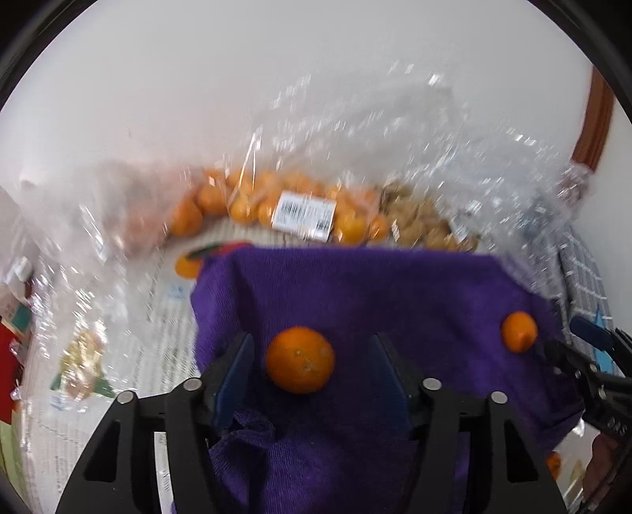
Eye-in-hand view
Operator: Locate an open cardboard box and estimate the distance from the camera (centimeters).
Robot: Open cardboard box not found
Operator: Distance, the orange at x=300, y=359 to the spot at pixel x=259, y=241, in centimeters?
Robot: 14.2
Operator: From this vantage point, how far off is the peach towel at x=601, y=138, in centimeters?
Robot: Peach towel not visible
Operator: Depth to the label at x=305, y=214, please. Give it in centimeters.
Robot: 22.9
Operator: What's the camera's distance to the purple towel at x=356, y=289, in centimeters?
Robot: 19.8
